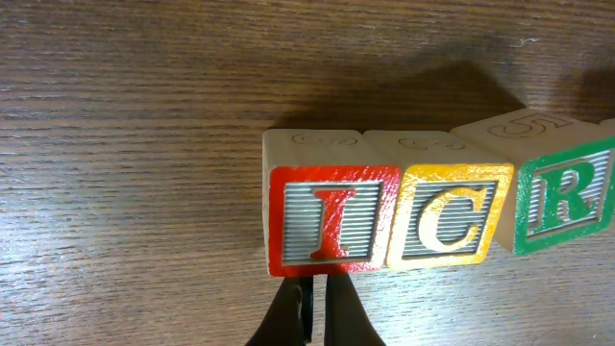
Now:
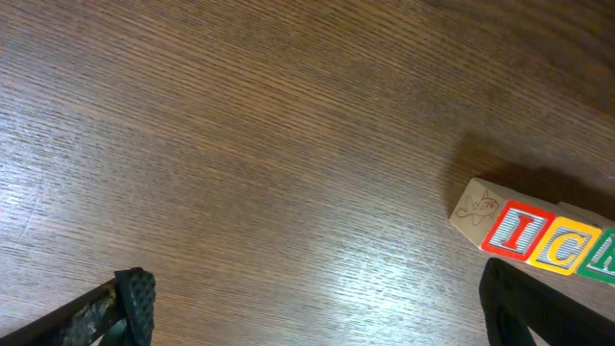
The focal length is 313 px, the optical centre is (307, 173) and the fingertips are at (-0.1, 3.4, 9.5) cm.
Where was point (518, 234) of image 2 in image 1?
[336, 227]
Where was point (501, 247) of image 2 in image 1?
[313, 260]
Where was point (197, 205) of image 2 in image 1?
out of view
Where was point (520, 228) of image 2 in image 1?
[332, 214]
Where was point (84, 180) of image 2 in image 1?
out of view
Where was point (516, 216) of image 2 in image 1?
[312, 195]
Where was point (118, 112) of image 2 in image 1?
out of view
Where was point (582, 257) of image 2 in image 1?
[495, 223]
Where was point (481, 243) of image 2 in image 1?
[270, 267]
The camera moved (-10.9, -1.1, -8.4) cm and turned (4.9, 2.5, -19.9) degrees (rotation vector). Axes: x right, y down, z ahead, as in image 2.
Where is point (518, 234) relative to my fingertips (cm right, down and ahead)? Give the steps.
In image 1: (336, 227)
Lens distortion: small
Without the rotation = (336, 227) rotated by (-4.9, -2.5, 19.9) degrees = (298, 259)
Parallax in x = 298 - 518 = -220 px
Pixels from centre = 298 - 307 = -9 px
Depth = (focal length · move right - pixels from centre · move ahead) / parallax = (313 · (-10.9) - (-9) · (-8.4)) / (-220) = (-3411.7 - 75.6) / (-220) = -3487.3 / (-220) = 15.9 cm
Right of the camera = (x - centre x) · depth / focal length = (518 - 307) · 15.9 / 313 = 10.7 cm
Down from the camera = (y - centre y) · depth / focal length = (234 - 173) · 15.9 / 313 = 3.1 cm
From the fingertips = (right, down, depth) - fingertips = (10.7, 3.1, 15.9) - (-0.1, 3.4, 9.5) = (10.8, -0.3, 6.4) cm
Between the fingers? no
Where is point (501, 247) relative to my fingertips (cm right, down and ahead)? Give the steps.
In image 1: (313, 260)
Lens distortion: small
Without the rotation = (313, 260) rotated by (-4.9, -2.5, 19.9) degrees = (264, 284)
Parallax in x = 264 - 501 = -237 px
Pixels from centre = 264 - 307 = -43 px
Depth = (focal length · move right - pixels from centre · move ahead) / parallax = (313 · (-10.9) - (-43) · (-8.4)) / (-237) = (-3411.7 - 361.2) / (-237) = -3772.9 / (-237) = 15.9 cm
Right of the camera = (x - centre x) · depth / focal length = (501 - 307) · 15.9 / 313 = 9.9 cm
Down from the camera = (y - centre y) · depth / focal length = (247 - 173) · 15.9 / 313 = 3.8 cm
From the fingertips = (right, down, depth) - fingertips = (9.9, 3.8, 15.9) - (-0.1, 3.4, 9.5) = (10.0, 0.4, 6.4) cm
Between the fingers? no
